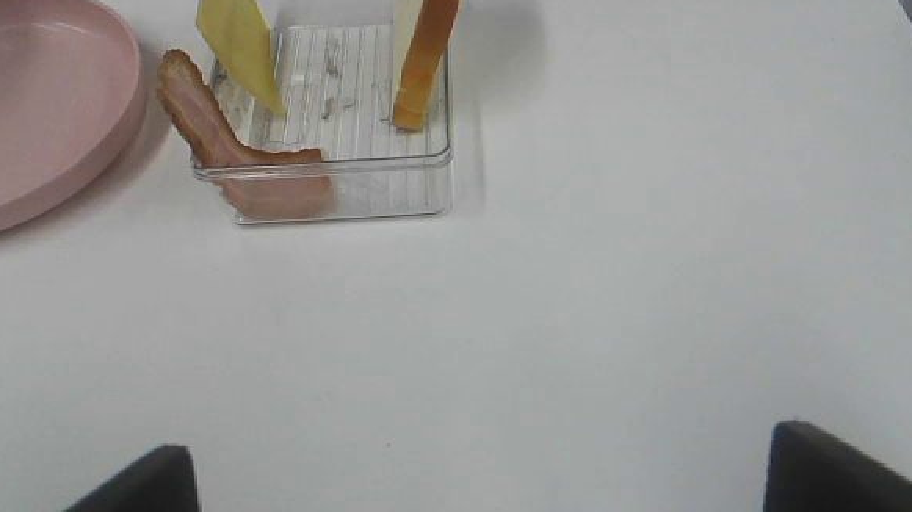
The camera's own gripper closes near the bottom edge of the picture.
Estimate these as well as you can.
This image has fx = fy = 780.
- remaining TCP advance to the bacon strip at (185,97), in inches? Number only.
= 11.7
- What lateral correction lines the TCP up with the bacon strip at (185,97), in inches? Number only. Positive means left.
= +5.3
